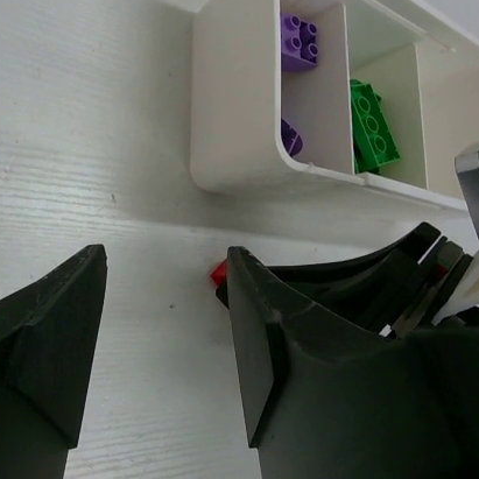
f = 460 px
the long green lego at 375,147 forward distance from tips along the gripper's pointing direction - 15.9 cm.
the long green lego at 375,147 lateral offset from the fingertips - Right 14.2 cm.
